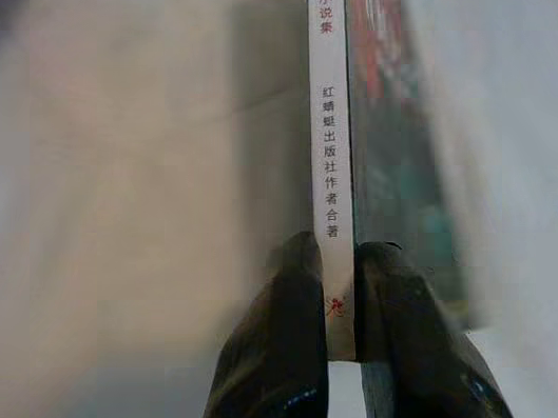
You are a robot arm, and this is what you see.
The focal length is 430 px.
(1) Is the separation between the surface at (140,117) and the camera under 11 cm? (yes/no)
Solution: no
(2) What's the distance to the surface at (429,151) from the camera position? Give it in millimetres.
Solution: 232 mm
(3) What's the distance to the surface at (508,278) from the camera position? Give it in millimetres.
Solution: 208 mm
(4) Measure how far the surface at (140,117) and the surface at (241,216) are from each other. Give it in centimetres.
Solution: 6.1 cm
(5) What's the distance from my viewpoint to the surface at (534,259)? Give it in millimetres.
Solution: 218 mm
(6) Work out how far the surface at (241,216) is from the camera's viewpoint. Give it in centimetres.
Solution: 18.0 cm
